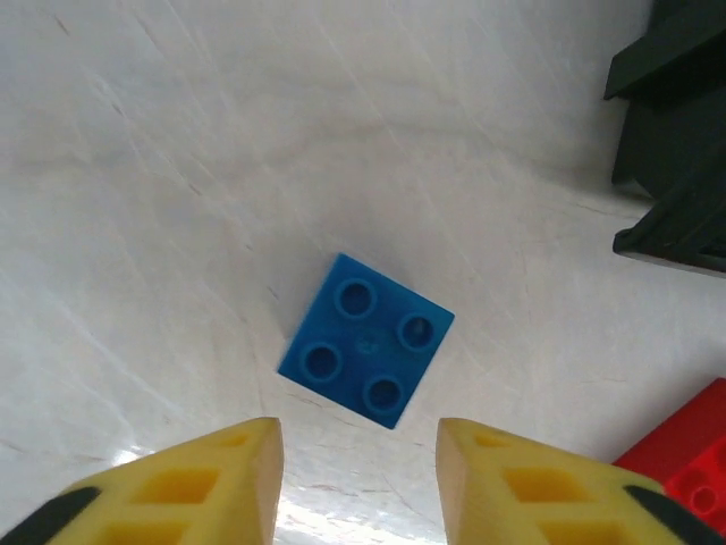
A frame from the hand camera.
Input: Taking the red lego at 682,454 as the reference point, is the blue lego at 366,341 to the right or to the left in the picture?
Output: Left.
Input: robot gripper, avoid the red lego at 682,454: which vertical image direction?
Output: Up.
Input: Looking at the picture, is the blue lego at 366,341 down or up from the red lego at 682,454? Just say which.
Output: Up.
